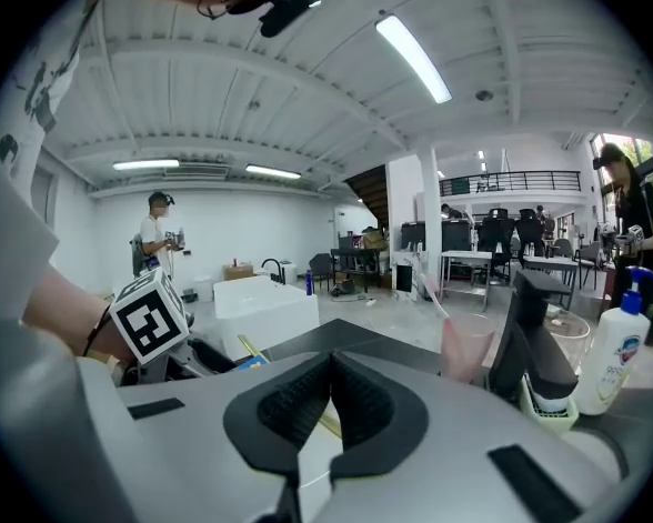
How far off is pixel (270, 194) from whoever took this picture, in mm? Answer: approximately 4793 mm
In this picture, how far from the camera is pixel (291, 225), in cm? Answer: approximately 525.4 cm
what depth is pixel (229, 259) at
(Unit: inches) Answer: approximately 168.5 in
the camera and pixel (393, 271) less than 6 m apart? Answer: yes
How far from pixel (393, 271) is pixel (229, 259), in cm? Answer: approximately 413.6 cm
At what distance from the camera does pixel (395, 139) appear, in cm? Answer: approximately 255.7 cm
